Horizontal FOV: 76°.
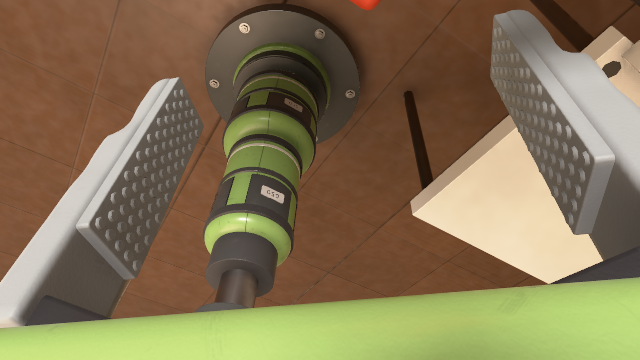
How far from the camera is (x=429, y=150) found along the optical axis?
128.9 cm

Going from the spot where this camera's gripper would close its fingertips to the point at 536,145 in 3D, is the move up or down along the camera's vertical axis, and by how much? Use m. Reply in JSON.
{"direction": "down", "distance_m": 0.027}

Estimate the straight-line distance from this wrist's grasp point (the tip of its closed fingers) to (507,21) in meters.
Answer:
0.056

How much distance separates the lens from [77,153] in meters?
1.366

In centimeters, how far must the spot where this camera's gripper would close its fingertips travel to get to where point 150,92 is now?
6.2

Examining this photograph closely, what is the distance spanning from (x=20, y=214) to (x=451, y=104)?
163.5 centimetres

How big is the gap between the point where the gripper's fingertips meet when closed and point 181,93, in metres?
0.053

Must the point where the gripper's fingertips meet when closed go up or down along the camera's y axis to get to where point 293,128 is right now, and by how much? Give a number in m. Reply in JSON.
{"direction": "up", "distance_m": 0.072}

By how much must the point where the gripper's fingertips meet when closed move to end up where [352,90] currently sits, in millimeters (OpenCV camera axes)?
(84, -206, 963)

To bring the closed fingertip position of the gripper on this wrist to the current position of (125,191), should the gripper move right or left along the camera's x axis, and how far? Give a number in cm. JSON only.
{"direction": "left", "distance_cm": 5.5}

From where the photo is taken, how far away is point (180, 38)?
3.538 feet

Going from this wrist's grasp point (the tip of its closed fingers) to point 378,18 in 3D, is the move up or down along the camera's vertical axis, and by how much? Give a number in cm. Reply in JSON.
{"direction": "up", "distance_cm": 36.7}

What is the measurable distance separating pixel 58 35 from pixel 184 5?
14.48 inches

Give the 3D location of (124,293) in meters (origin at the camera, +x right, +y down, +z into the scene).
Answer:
(-0.930, 0.540, 1.947)

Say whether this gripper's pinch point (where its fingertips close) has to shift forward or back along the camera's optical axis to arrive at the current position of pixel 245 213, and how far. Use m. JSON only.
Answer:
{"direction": "forward", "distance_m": 0.527}

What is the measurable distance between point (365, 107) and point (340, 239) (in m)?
0.607

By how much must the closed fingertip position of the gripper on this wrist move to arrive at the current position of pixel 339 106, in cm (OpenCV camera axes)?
(5.0, -17.0, 100.1)

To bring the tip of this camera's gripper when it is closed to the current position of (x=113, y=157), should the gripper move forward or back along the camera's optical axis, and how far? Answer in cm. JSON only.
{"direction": "back", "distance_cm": 3.0}

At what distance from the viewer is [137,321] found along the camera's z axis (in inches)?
2.20

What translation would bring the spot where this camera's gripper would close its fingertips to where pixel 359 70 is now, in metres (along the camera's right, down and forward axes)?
(0.104, -0.263, 0.974)
